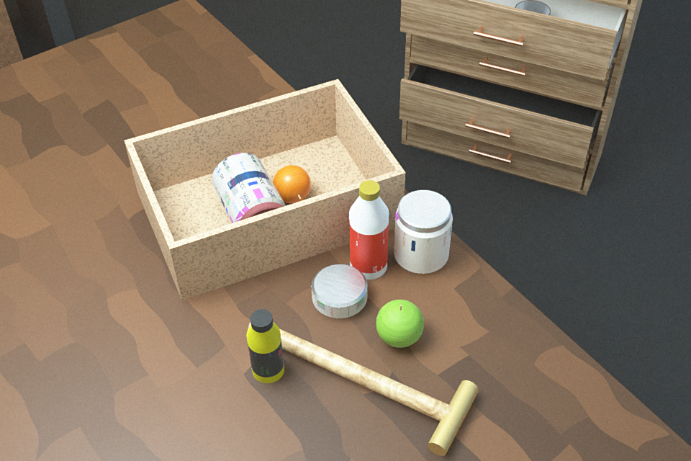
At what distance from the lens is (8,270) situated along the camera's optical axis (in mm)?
1414

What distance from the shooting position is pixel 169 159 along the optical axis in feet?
4.90

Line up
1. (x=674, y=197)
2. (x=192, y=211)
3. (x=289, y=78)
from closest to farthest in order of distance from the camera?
1. (x=192, y=211)
2. (x=674, y=197)
3. (x=289, y=78)

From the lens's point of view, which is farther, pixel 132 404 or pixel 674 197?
pixel 674 197

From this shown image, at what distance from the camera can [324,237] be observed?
1.41 meters

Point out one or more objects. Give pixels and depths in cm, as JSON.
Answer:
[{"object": "bottle", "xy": [369, 231], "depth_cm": 130.9}]

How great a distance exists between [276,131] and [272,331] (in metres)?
0.47

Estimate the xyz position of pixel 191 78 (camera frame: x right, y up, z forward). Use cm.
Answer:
(-30.2, 29.8, 174.5)

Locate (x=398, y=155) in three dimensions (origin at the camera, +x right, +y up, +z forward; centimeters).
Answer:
(16.5, 23.2, 276.6)

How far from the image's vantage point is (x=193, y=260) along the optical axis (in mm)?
1315

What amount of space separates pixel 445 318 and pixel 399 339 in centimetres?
10.7

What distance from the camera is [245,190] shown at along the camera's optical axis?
4.593ft

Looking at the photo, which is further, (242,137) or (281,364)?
(242,137)

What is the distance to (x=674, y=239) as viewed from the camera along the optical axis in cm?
251.3

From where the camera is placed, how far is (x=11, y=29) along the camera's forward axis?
2.71 metres

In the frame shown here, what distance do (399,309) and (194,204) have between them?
43.8 centimetres

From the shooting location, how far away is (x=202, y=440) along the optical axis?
1.20 m

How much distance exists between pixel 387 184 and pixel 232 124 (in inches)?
11.90
